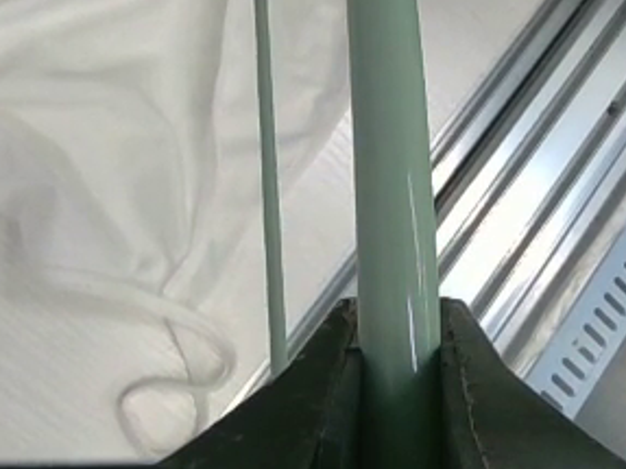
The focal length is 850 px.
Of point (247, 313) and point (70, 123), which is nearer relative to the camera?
point (70, 123)

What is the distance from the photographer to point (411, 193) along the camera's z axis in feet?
0.394

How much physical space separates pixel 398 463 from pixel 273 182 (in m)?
0.298

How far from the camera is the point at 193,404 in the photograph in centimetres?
39.1

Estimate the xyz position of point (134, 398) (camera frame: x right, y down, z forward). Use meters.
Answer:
(-0.077, 0.071, 0.383)

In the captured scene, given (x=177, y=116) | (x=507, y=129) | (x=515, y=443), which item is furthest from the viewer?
(x=507, y=129)

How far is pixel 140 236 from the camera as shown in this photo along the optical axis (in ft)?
1.220

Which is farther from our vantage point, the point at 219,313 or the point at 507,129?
the point at 507,129

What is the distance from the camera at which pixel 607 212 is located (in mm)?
461

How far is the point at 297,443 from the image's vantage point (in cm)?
8.6

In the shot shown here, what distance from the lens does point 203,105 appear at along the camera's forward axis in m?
0.393

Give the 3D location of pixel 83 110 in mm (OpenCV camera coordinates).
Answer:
(-93, -51, 356)

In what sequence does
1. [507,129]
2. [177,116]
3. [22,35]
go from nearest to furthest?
1. [22,35]
2. [177,116]
3. [507,129]

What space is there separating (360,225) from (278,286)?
0.278 m

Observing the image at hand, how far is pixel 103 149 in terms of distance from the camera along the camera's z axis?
36.5 centimetres

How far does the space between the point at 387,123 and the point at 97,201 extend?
0.262m

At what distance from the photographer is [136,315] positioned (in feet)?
1.260

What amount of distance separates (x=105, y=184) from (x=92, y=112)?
3.1cm

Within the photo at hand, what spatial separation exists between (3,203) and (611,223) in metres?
0.310

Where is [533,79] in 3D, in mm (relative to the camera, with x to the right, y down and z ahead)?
(119, -84, 449)

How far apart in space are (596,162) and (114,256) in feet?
0.863

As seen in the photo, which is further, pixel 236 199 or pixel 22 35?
pixel 236 199

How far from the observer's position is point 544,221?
450 millimetres
